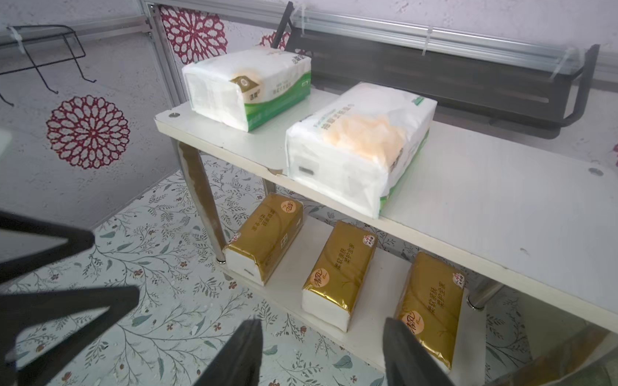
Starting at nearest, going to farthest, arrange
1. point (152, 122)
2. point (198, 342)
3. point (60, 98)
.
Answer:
1. point (198, 342)
2. point (60, 98)
3. point (152, 122)

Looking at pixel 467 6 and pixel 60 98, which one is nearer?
pixel 467 6

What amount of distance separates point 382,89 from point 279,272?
0.367 metres

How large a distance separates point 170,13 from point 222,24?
0.163 metres

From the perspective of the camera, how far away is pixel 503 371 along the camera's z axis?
1.377ft

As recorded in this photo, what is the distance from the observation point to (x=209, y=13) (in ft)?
1.991

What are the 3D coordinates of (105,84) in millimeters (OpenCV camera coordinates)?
(-500, -250, 638)

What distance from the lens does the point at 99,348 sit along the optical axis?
0.455m

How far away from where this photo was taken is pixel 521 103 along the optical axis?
0.364 metres

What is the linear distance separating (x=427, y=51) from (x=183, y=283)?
63.9 cm

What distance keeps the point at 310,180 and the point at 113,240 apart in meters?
0.628

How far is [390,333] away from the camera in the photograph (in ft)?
0.286

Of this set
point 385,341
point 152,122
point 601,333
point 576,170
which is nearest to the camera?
point 385,341

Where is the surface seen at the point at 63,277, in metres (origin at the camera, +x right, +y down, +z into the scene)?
(-0.520, 0.169, 0.551)

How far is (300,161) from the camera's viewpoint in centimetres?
21.5

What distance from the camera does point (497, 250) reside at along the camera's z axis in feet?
0.588

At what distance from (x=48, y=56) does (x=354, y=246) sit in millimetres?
707

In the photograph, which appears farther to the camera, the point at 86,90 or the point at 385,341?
the point at 86,90

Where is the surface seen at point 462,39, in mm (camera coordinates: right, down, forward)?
(250, -232, 390)

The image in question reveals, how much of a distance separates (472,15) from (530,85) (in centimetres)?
14.1

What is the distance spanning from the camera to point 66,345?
14.2 cm

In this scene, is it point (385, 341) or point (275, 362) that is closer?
point (385, 341)

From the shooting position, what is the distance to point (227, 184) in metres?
0.772
